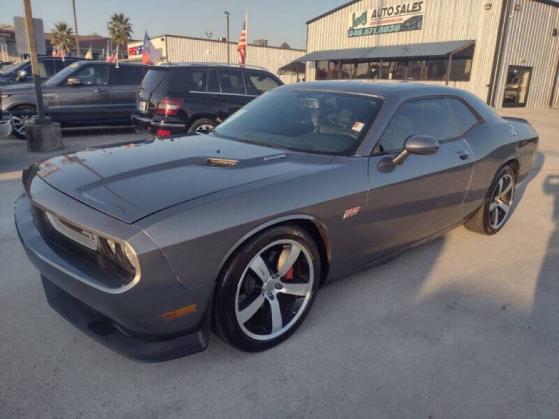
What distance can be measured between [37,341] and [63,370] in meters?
0.36

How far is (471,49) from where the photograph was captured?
826 inches

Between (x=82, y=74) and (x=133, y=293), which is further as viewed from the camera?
(x=82, y=74)

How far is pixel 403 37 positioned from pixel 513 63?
6.04m

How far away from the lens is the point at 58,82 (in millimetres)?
9133

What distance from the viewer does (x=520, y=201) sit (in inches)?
234

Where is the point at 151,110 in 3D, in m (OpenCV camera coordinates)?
(-2.24, -1.74, 7.42)

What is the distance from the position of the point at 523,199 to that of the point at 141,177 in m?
5.66

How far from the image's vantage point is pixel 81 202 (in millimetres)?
2154

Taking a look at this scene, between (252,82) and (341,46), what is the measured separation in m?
21.4

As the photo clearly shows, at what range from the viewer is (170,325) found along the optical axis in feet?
6.65

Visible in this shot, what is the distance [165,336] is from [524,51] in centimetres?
2471

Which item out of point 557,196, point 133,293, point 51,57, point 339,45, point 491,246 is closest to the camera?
point 133,293

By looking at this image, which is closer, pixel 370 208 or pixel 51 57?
pixel 370 208

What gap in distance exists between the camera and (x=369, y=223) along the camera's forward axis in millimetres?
2867

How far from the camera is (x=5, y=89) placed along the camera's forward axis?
9.02m

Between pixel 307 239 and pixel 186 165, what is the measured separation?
2.83 ft

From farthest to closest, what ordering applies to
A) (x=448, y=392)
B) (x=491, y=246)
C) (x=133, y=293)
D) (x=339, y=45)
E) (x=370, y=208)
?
(x=339, y=45), (x=491, y=246), (x=370, y=208), (x=448, y=392), (x=133, y=293)

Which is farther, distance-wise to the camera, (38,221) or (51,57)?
(51,57)

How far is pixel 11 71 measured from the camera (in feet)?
37.7

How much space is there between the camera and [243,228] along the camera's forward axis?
2160 mm

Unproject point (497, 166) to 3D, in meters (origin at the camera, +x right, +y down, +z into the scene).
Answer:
(2.17, -0.43, 4.19)

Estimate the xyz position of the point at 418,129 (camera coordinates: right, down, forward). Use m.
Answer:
(1.13, -0.65, 3.41)
